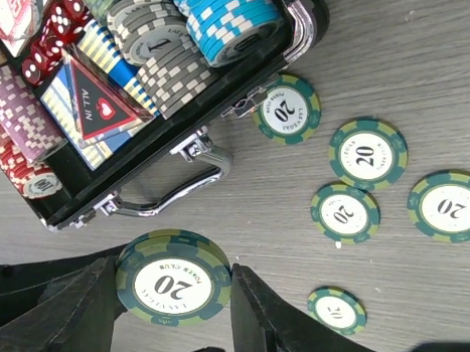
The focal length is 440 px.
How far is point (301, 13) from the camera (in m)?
0.18
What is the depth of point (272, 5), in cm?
18.8
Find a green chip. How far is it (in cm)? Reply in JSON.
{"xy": [453, 200], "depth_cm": 21.4}
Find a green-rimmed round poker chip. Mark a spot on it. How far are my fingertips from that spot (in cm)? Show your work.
Where the fingertips would meet: at (172, 271), depth ≈ 14.9 cm
Green-rimmed round poker chip: at (366, 152), depth ≈ 22.6 cm
Forward = object depth − fingertip depth = 22.6 − 14.9 = 7.7 cm
Right of the fingertips ≈ 10.0 cm
Down from the fingertips ≈ -5.3 cm
Total distance = √(forward² + right² + down²) = √(7.7² + 10.0² + (-5.3)²) = 13.7 cm
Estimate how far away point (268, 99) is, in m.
0.24
